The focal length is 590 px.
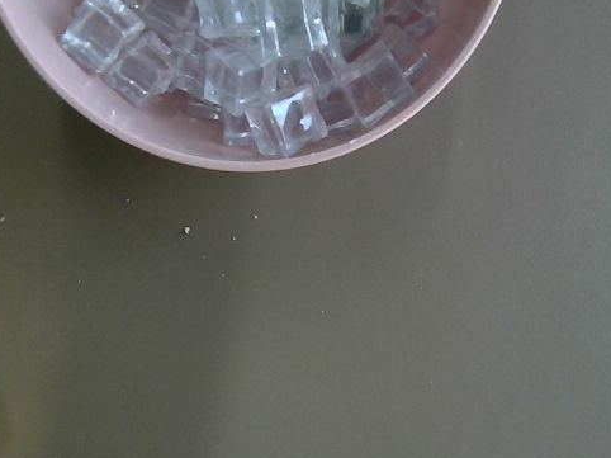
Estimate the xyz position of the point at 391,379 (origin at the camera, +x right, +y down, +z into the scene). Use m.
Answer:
(0.047, 0.083, 0.318)

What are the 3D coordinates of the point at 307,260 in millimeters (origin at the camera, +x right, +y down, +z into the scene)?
(1, 17, 317)

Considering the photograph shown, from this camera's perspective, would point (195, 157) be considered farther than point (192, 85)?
No

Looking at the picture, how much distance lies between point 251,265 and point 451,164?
4.74 inches

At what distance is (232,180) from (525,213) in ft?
0.517

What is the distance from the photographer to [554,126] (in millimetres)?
306

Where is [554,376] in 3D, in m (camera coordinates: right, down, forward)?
(0.136, 0.081, 0.313)

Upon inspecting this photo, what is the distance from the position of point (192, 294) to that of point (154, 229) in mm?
41

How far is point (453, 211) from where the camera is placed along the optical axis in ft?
1.021

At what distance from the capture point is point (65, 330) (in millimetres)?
325

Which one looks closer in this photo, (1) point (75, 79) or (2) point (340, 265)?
(1) point (75, 79)

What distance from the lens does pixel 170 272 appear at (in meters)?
0.321

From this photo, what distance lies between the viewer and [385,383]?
318 mm

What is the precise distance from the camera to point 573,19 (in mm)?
303

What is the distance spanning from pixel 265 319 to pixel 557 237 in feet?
0.536

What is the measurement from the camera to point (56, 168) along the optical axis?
0.321 meters

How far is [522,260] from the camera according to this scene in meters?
0.311

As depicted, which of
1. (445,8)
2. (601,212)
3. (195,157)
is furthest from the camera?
(601,212)

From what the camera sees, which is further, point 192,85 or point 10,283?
point 10,283

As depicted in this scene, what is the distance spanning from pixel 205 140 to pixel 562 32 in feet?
0.634

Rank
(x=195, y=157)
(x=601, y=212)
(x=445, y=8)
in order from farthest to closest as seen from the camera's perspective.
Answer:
(x=601, y=212), (x=445, y=8), (x=195, y=157)

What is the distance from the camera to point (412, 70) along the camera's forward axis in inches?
9.21

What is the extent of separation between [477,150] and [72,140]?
0.706ft
